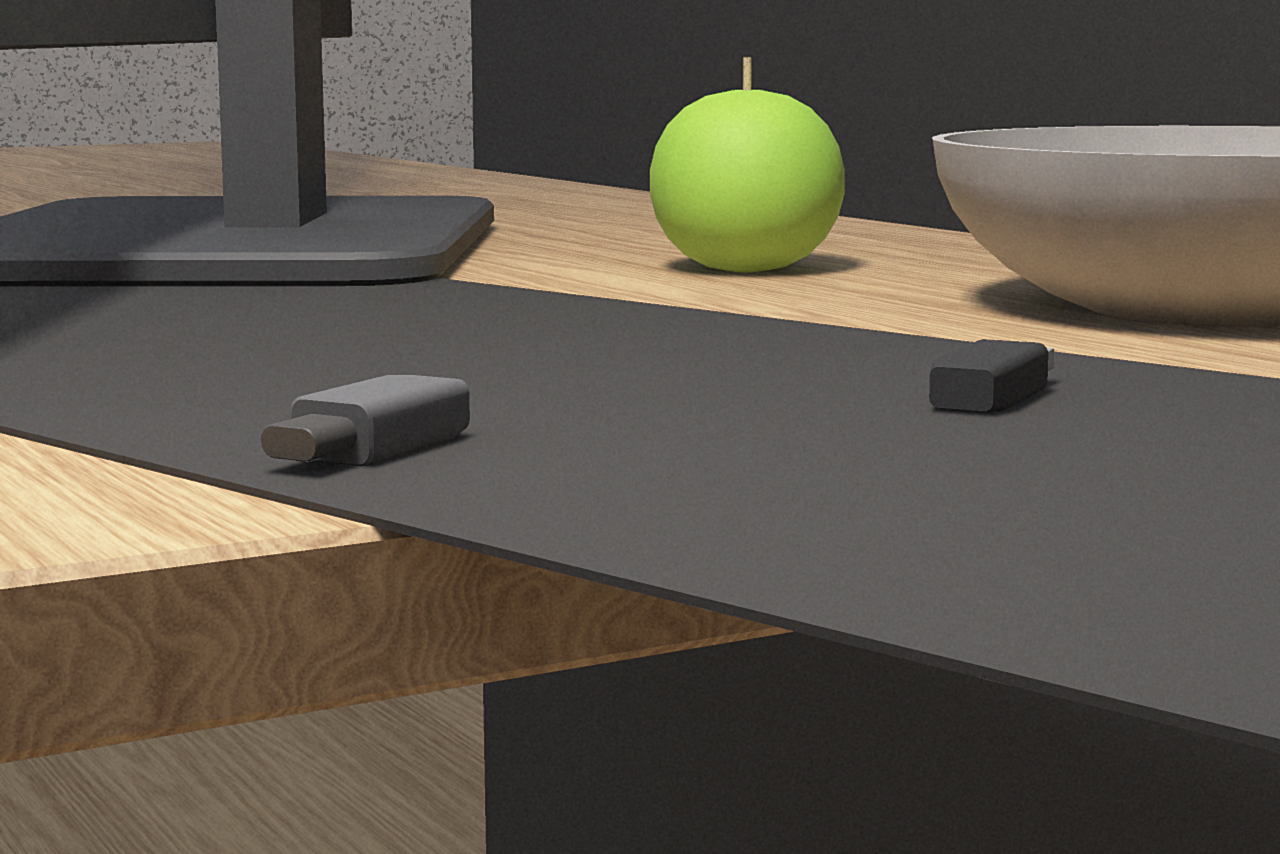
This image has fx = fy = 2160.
Measured from the camera, pixel column 717, row 789 is 4.5 ft away.
From the look of it, the plug at column 370, row 420 is 1.2 ft from the camera.
A string stretched from the plug at column 370, row 420 to pixel column 75, row 765 would measure 7.4 ft.
The depth of pixel column 18, row 803 is 7.9 ft.
Pixel column 99, row 50 lies at roughly 8.8 ft from the camera.
As the crow flies, pixel column 1116, row 262 to pixel column 717, row 789 is 2.9 ft.
